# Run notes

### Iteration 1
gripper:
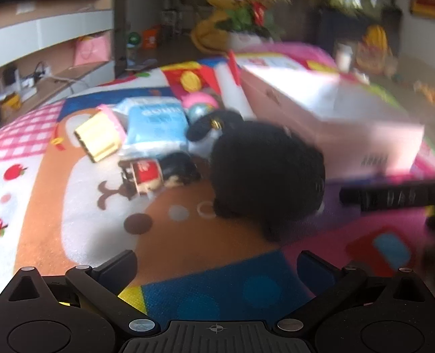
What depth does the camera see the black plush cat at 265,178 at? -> It's roughly 6.2 inches from the lens.

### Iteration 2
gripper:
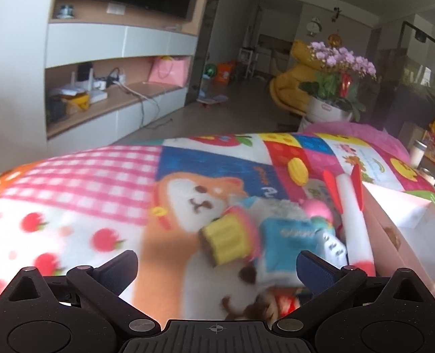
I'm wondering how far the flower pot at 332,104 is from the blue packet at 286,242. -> Around 46.6 inches.
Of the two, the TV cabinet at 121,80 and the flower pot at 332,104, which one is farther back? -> The farther one is the TV cabinet.
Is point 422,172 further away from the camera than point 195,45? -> Nope.

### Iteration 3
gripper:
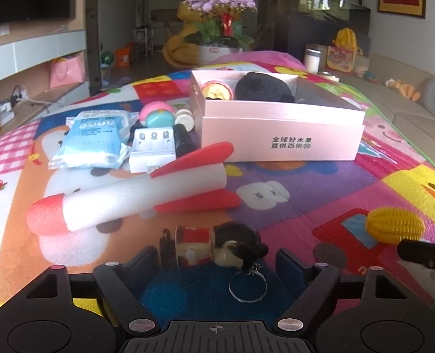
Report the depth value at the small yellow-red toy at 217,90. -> Somewhere near 14.3 inches.
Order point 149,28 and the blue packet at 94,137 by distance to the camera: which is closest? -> The nearer one is the blue packet at 94,137.
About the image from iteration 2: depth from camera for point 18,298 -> About 2.4 inches.
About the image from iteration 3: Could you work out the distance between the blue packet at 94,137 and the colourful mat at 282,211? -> They're about 7.6 inches apart.
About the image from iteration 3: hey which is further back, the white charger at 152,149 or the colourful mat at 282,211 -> the white charger
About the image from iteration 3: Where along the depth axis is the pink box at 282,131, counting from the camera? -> Roughly 10.0 inches.
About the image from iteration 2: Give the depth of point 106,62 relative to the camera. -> Roughly 59.6 inches from the viewpoint.
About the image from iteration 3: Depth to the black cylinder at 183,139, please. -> That's 11.0 inches.
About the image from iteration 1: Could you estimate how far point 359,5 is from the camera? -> I'd estimate 75.4 inches.
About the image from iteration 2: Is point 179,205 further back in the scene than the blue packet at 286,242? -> Yep.
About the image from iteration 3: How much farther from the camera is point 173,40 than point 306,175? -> 61.9 inches more distance.
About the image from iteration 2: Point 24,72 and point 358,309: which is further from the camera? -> Point 24,72 is further away.
